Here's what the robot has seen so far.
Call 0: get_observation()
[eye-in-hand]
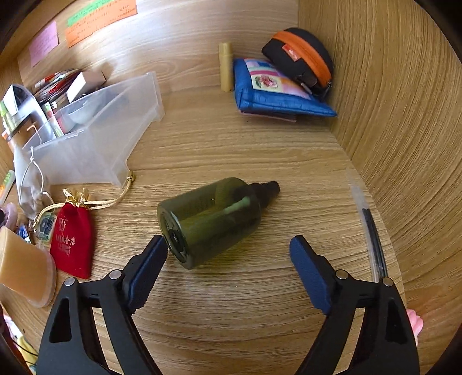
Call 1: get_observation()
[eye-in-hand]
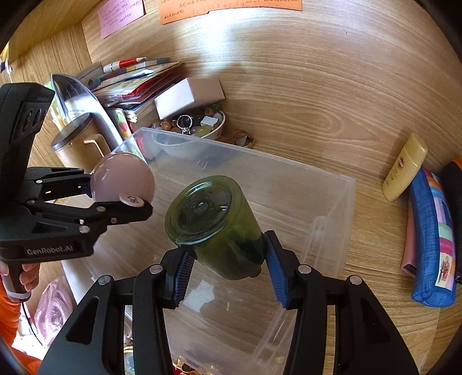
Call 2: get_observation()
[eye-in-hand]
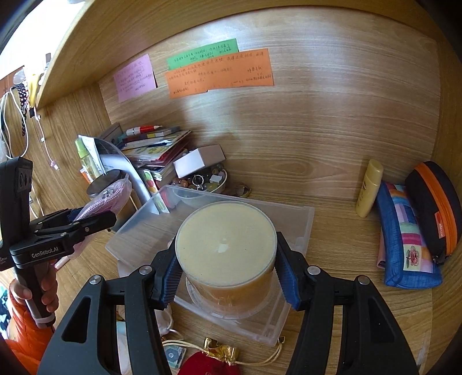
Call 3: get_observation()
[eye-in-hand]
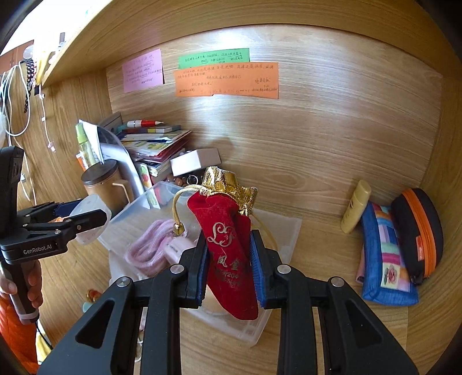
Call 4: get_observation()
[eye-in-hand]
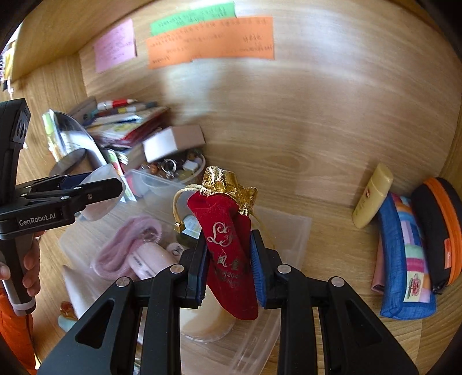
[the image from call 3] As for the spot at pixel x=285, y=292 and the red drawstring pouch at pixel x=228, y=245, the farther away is the red drawstring pouch at pixel x=228, y=245.
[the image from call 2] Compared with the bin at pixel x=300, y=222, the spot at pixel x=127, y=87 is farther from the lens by 0.115 meters.
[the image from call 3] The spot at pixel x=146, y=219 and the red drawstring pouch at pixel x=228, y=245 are 0.301 meters apart.
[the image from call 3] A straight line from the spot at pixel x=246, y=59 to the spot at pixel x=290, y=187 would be 0.251 meters long.
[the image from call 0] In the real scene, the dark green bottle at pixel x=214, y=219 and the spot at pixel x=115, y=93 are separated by 0.280 meters, point to point.
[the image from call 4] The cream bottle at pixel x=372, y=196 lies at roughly 0.184 meters from the camera.
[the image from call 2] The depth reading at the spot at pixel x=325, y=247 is 0.234 meters.
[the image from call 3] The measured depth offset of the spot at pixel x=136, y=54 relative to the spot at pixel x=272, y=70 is 0.055 meters.
